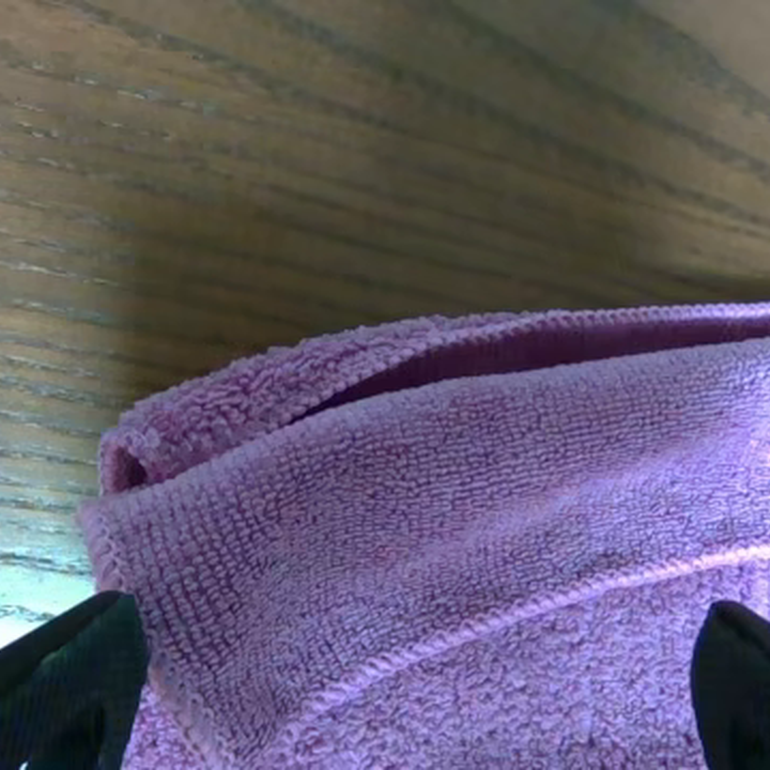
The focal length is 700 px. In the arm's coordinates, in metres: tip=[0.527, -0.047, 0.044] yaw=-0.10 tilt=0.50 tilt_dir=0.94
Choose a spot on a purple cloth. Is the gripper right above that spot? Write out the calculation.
Purple cloth: at (430, 520)
Spot straight below the gripper: (367, 575)
Offset right in the image ≈ 0.011 m
Offset up in the image ≈ 0.009 m
Image right, in the arm's axes = (cos(yaw), sin(yaw)) = (cos(-0.10), sin(-0.10)) = (0.995, -0.100)
Image up, in the arm's axes = (-sin(yaw), cos(yaw)) = (0.100, 0.995)
Move = offset right × image right + offset up × image up = 0.011 × (0.995, -0.100) + 0.009 × (0.100, 0.995) = (0.012, 0.008) m
Goal = tip + move = (0.527, -0.047) + (0.012, 0.008) = (0.539, -0.039) m
Length of the move = √(0.012² + 0.008²) = 0.014 m
Lined up (within 0.02 m)? 0.014 < 0.02, so yes
